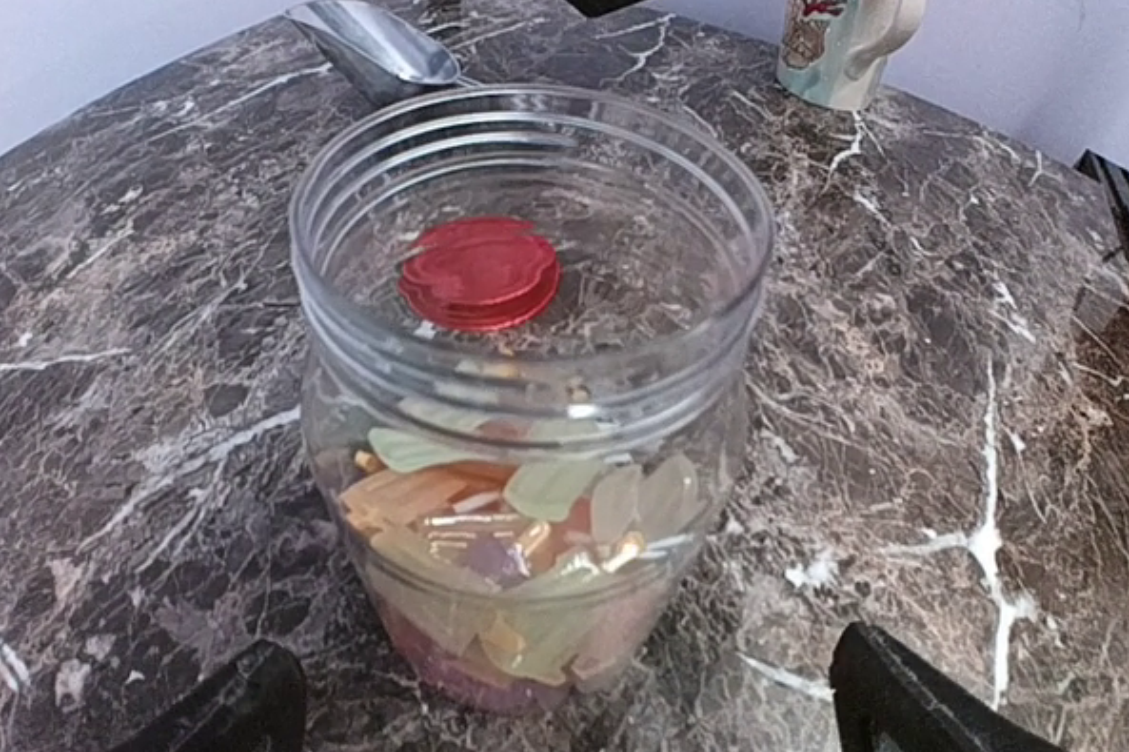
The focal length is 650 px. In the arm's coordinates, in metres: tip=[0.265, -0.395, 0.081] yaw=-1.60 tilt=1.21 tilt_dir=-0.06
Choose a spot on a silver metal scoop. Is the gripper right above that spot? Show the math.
Silver metal scoop: at (387, 56)
Where the gripper would land: (548, 747)
Gap right in the picture ~ -0.093 m
Gap up in the picture ~ 0.311 m
Picture right, in the arm's axes = (cos(yaw), sin(yaw)) = (cos(-1.60), sin(-1.60)) = (-0.029, -1.000)
Picture up, in the arm's axes = (-sin(yaw), cos(yaw)) = (1.000, -0.029)
Move = gap right * picture right + gap up * picture up = -0.093 * (-0.029, -1.000) + 0.311 * (1.000, -0.029) = (0.314, 0.084) m
Target = tip + move = (0.265, -0.395) + (0.314, 0.084) = (0.579, -0.311) m
Distance to move = sqrt(0.314**2 + 0.084**2) = 0.325 m
Lined up (within 0.02 m)? 0.325 >= 0.02, so no
